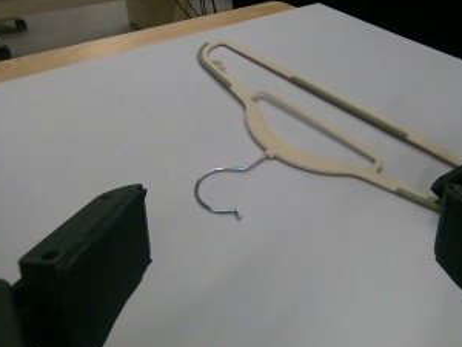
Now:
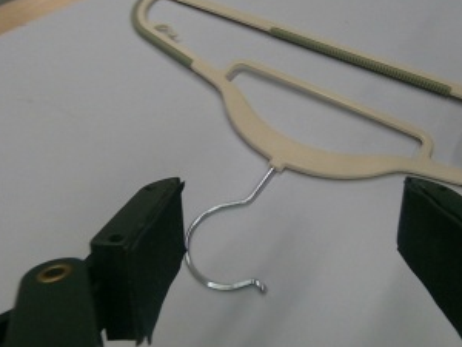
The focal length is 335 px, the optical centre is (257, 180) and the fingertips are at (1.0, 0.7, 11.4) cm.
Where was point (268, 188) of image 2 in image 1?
[260, 166]
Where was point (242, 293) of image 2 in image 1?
[224, 216]
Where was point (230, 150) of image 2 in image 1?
[241, 140]
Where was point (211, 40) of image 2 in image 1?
[247, 76]
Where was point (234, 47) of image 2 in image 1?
[263, 83]
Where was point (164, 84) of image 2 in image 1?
[209, 96]
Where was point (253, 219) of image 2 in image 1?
[244, 181]
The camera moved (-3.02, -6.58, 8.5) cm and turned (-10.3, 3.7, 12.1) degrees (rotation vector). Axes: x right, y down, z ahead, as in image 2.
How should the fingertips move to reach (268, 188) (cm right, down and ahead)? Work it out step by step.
Match in image 1: (260, 166)
Lens distortion: small
Without the rotation = (260, 166) rotated by (10.3, -3.7, -12.1) degrees = (229, 107)
Shift in y = 107 - 188 = -81 px
Pixels from centre = 107 - 180 = -73 px
Depth = (focal length * move down - pixels from centre * move ahead) / shift = (335 * (-6.58) - (-73) * 8.5) / (-81) = (-2204.3 - (-620.5)) / (-81) = -1583.8 / (-81) = 19.6 cm
Right of the camera = (x - centre x) * depth / focal length = (268 - 257) * 19.6 / 335 = 0.6 cm
Down from the camera = (y - centre y) * depth / focal length = (188 - 180) * 19.6 / 335 = 0.5 cm
Offset = (right, down, depth) - fingertips = (0.6, 0.5, 19.6) - (1.0, 0.7, 11.4) = (-0.4, -0.2, 8.2) cm
Is that point where the fingertips would close? no
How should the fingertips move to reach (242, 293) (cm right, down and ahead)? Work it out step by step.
Match in image 1: (224, 216)
Lens distortion: small
Without the rotation = (224, 216) rotated by (10.3, -3.7, -12.1) degrees = (204, 165)
Shift in y = 165 - 293 = -128 px
Pixels from centre = 165 - 180 = -15 px
Depth = (focal length * move down - pixels from centre * move ahead) / shift = (335 * (-6.58) - (-15) * 8.5) / (-128) = (-2204.3 - (-127.5)) / (-128) = -2076.8 / (-128) = 16.2 cm
Right of the camera = (x - centre x) * depth / focal length = (242 - 257) * 16.2 / 335 = -0.7 cm
Down from the camera = (y - centre y) * depth / focal length = (293 - 180) * 16.2 / 335 = 5.5 cm
Offset = (right, down, depth) - fingertips = (-0.7, 5.5, 16.2) - (1.0, 0.7, 11.4) = (-1.7, 4.8, 4.8) cm
Is that point where the fingertips would close? no
